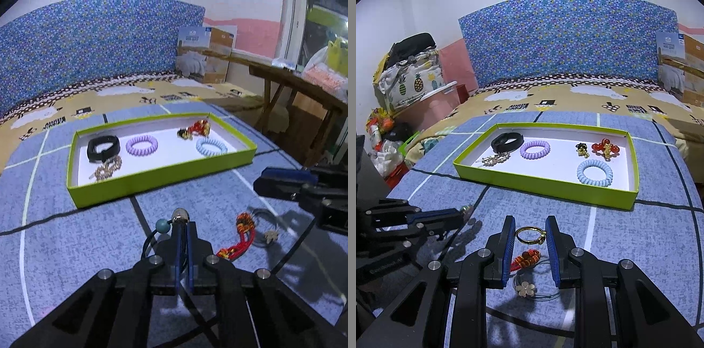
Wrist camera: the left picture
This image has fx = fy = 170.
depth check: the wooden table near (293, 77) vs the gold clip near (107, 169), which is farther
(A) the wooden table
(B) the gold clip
(A)
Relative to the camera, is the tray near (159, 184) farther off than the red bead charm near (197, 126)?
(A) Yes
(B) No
(B)
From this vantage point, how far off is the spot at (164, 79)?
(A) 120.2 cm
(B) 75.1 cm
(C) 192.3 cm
(A)
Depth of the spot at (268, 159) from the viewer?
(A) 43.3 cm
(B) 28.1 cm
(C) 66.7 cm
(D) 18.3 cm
(B)
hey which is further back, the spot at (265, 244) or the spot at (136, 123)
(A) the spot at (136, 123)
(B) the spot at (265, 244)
(A)
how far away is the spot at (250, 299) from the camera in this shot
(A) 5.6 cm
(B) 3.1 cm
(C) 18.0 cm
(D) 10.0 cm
(A)
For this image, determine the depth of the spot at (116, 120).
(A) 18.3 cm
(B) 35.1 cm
(B)
